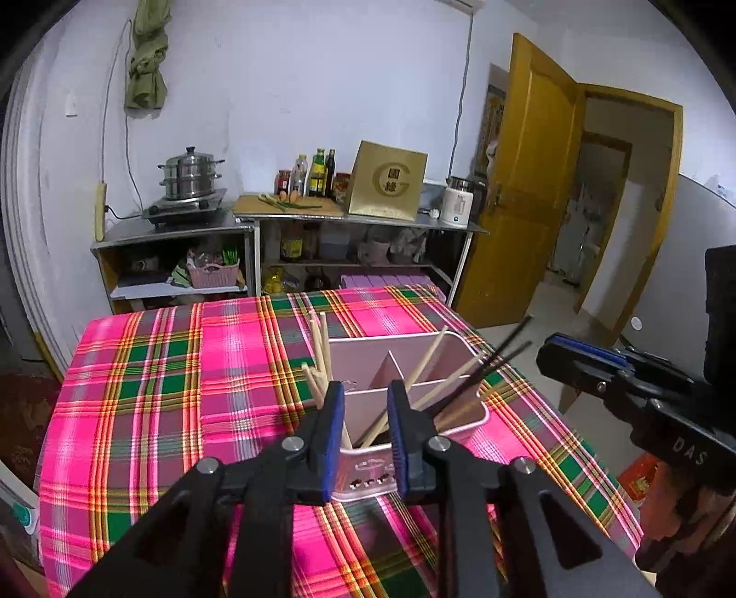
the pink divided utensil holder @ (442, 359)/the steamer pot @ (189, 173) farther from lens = the steamer pot
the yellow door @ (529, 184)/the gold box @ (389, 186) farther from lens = the yellow door
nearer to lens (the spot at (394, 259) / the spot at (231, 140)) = the spot at (231, 140)
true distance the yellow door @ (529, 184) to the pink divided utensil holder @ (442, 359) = 159 centimetres
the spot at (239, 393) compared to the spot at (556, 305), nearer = the spot at (239, 393)
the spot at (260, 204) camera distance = 105 centimetres
